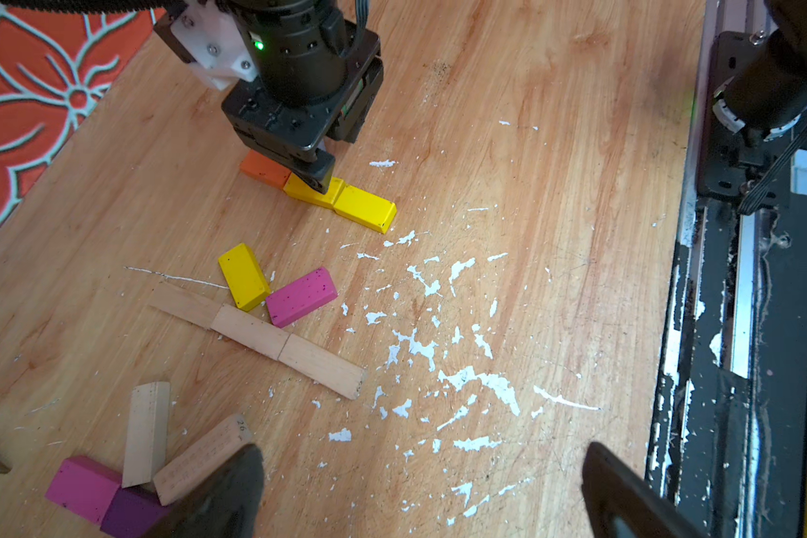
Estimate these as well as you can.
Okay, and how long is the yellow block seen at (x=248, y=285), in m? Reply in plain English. Measured end to end, the yellow block seen at (x=248, y=285) is approximately 0.063 meters.
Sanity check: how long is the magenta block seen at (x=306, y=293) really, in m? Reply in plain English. In real life, the magenta block seen at (x=306, y=293) is about 0.063 meters long.
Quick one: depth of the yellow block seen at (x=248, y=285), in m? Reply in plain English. The depth of the yellow block seen at (x=248, y=285) is 0.308 meters.
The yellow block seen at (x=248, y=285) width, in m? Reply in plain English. The width across the yellow block seen at (x=248, y=285) works out to 0.034 meters.
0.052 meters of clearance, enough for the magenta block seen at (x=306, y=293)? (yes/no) yes
